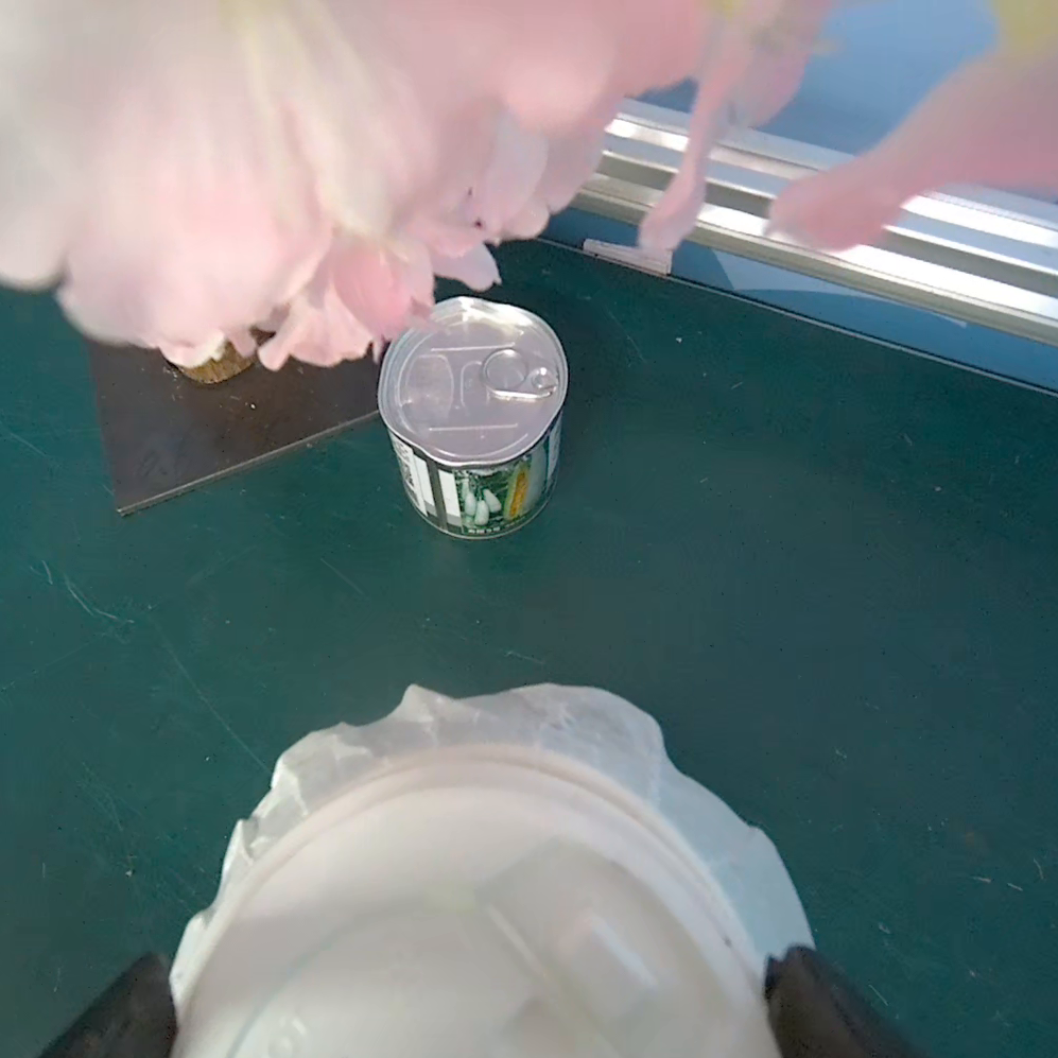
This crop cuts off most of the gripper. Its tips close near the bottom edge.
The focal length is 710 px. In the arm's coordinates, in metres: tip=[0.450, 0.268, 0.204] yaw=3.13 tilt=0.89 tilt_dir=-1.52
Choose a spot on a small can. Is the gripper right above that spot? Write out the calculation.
Small can: pixel (473, 378)
Going straight down, the gripper lands at: (459, 1018)
Gap right in the picture ≈ -0.004 m
Gap up in the picture ≈ 0.211 m
Picture right, in the arm's axes = (cos(yaw), sin(yaw)) = (cos(3.13), sin(3.13)) = (-1.000, 0.012)
Picture up, in the arm's axes = (-sin(yaw), cos(yaw)) = (-0.012, -1.000)
Move = gap right × picture right + gap up × picture up = -0.004 × (-1.000, 0.012) + 0.211 × (-0.012, -1.000) = (0.001, -0.211) m
New position = tip + move = (0.450, 0.268) + (0.001, -0.211) = (0.451, 0.057) m
Distance to move = √(0.001² + (-0.211)²) = 0.211 m
Lined up (within 0.02 m)? 0.211 ≥ 0.02, so no
